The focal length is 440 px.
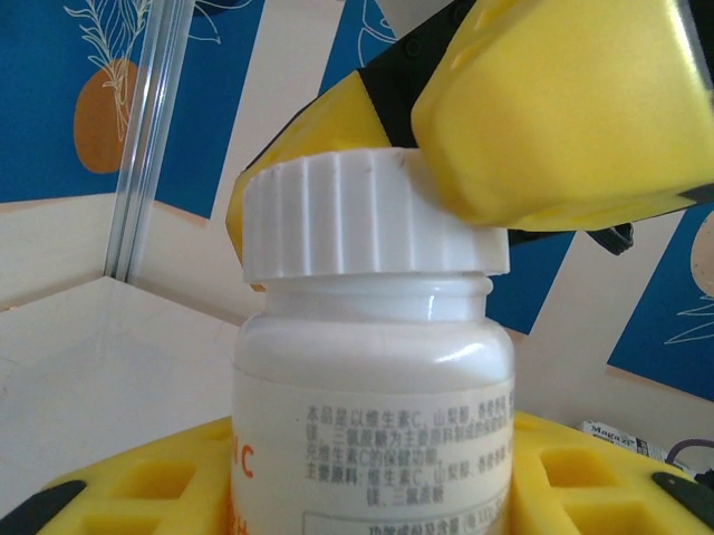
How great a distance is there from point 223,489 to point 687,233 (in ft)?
2.365

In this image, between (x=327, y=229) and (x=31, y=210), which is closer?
(x=327, y=229)

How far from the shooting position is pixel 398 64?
0.408 feet

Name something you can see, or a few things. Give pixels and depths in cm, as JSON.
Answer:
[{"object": "white pill bottle", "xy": [373, 368], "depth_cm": 5.0}]

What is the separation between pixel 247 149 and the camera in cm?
66.7

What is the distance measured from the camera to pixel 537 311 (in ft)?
2.141

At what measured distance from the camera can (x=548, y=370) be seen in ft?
2.190

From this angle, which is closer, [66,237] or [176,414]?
[176,414]

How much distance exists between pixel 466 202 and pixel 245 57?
2.236 feet

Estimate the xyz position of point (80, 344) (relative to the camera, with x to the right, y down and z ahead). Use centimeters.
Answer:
(-31.7, 9.0, 49.8)

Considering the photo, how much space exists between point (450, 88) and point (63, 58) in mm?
607

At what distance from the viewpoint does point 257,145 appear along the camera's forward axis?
2.176ft

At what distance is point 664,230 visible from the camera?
60.2 centimetres

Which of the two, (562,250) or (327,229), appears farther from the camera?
(562,250)

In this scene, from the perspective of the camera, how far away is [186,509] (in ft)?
0.182

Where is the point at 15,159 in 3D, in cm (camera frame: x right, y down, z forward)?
(-38.1, -11.9, 48.2)

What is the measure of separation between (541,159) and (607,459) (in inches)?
1.82

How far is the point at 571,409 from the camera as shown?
675mm
